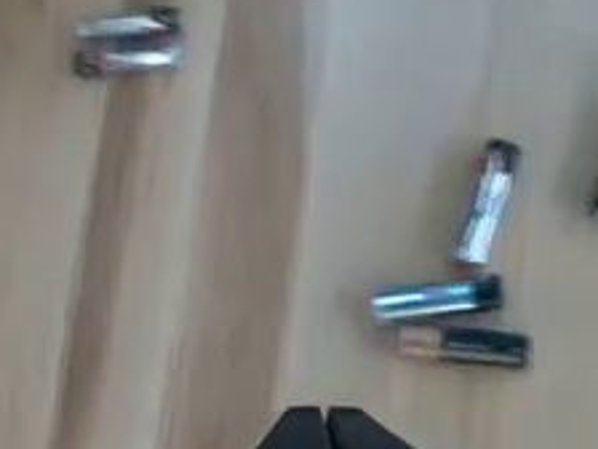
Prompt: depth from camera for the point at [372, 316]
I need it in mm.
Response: The depth is 342 millimetres.

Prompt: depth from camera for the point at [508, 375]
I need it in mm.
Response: 335 millimetres.

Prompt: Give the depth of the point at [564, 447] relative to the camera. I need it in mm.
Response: The depth is 327 millimetres.

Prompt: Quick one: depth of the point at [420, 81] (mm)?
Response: Approximately 362 millimetres.

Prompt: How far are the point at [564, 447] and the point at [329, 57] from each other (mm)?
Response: Roughly 180 millimetres in a straight line.

